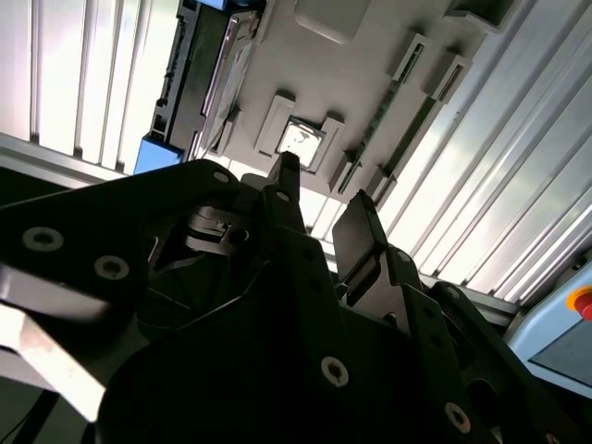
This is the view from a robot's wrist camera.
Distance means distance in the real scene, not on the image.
Find the distance between the spot at pixel (453, 203) and the spot at pixel (565, 216). I'd say 122 mm.
which one is more distant the spot at pixel (222, 239) or the spot at pixel (508, 169) The spot at pixel (508, 169) is further.
How far into the scene is the spot at pixel (497, 186), counting from the camera? The depth is 365 mm.
